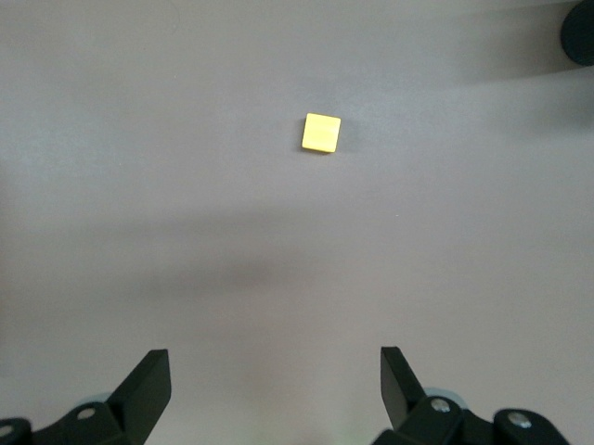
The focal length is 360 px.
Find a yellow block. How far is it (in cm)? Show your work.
Location: (320, 134)
Edge pixels: (318, 150), (323, 116)
Size in pixels = √((323 - 318)² + (150 - 116)²) = 34 px
Physical size ≈ 4.9 cm
Distance = focal length × physical size / size in pixels = 360 × 4.9 / 34 = 51.9 cm
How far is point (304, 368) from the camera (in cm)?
63.8
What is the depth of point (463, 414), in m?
0.099
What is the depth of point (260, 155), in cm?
57.2
